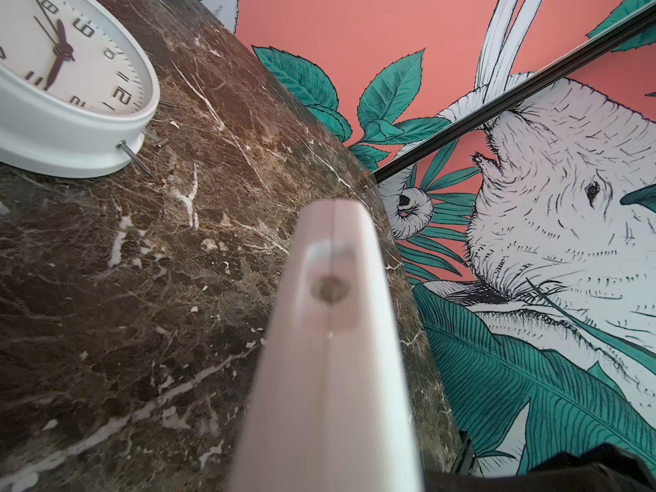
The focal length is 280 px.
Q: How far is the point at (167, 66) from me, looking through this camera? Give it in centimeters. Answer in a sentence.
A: The z-distance from the camera to the point at (167, 66) is 30.1 cm.
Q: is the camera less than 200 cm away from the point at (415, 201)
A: Yes.
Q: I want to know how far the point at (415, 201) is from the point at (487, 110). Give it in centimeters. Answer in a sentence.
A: The straight-line distance between the point at (415, 201) and the point at (487, 110) is 31.6 cm.
